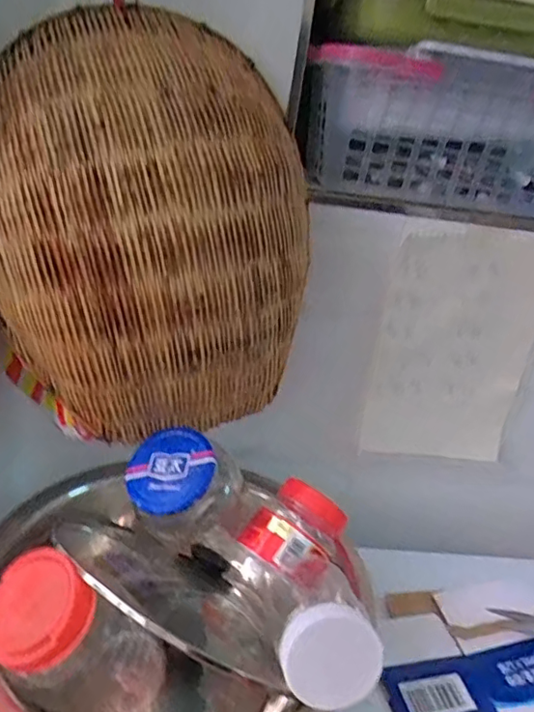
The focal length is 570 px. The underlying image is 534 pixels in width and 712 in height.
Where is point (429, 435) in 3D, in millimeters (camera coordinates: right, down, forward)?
(203, 99, 709)

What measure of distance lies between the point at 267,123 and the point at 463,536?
589mm

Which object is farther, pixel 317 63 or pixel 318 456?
pixel 318 456

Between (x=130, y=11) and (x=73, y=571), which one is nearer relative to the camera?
(x=73, y=571)

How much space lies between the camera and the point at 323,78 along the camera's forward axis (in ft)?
1.89

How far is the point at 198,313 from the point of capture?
0.47 m

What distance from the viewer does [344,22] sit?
62.5 centimetres

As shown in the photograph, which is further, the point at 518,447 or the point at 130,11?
the point at 518,447

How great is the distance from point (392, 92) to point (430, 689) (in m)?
0.57

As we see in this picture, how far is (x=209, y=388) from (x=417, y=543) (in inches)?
16.60

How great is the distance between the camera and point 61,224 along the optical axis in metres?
0.42

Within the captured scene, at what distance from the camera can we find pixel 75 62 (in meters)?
0.44

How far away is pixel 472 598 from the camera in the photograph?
0.71 metres

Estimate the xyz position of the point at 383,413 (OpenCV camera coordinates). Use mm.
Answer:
(145, 72, 705)

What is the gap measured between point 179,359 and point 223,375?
0.05 metres

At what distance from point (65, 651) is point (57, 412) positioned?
216 mm

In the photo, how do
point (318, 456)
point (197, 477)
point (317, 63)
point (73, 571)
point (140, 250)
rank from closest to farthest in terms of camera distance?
point (73, 571) → point (140, 250) → point (197, 477) → point (317, 63) → point (318, 456)

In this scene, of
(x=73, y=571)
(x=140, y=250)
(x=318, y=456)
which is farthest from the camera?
(x=318, y=456)

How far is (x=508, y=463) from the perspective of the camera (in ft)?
2.43

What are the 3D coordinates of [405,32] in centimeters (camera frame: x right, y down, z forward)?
(13.3, -31.2, 56.1)

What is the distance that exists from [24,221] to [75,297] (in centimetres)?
6.6

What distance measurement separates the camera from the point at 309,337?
0.67 metres

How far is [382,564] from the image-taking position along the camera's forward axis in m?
0.73
